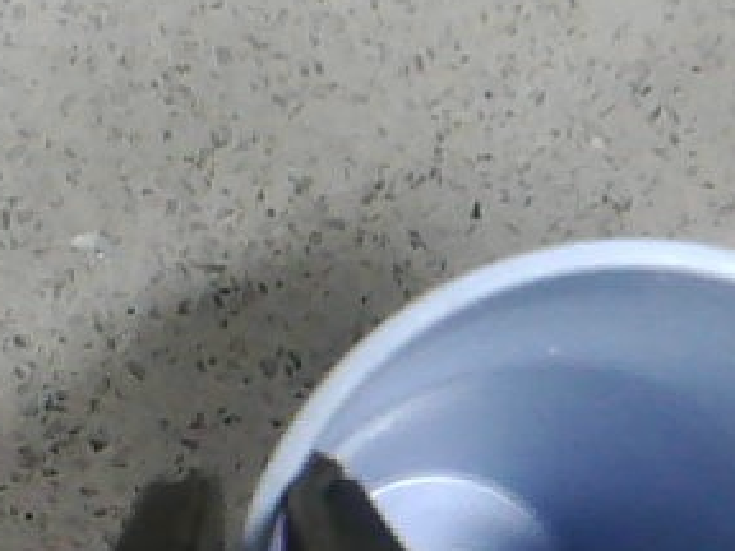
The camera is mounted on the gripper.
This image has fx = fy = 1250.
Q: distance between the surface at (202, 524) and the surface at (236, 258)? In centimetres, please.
12.2
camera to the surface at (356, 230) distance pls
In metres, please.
0.234
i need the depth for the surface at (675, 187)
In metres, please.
0.249
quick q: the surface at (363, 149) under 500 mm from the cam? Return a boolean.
true
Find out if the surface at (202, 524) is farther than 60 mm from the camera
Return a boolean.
true
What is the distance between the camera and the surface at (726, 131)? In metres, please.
0.254
